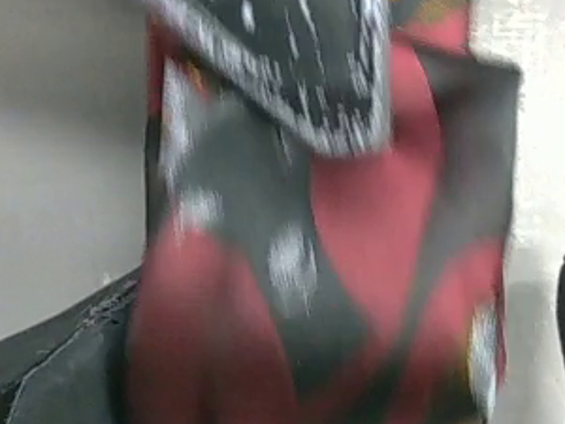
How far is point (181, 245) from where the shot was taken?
0.11 m

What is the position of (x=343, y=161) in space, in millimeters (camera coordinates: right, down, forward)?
(10, -8, 112)

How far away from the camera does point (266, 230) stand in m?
0.11

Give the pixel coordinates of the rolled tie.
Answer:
(315, 296)

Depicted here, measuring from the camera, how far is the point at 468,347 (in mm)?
111

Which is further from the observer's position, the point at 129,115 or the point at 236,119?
the point at 129,115

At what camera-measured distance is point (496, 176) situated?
11.4cm

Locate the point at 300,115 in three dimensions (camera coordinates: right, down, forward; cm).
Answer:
(0.3, -1.5, 11.1)

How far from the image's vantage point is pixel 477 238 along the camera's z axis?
0.11 metres

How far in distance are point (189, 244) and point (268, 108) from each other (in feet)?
0.08

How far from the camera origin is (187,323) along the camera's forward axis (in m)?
0.11

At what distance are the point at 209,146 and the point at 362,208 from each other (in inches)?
0.97

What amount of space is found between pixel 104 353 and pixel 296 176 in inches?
1.52

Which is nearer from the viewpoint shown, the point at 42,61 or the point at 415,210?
the point at 415,210

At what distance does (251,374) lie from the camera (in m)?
0.11

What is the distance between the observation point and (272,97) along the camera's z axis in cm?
11.0
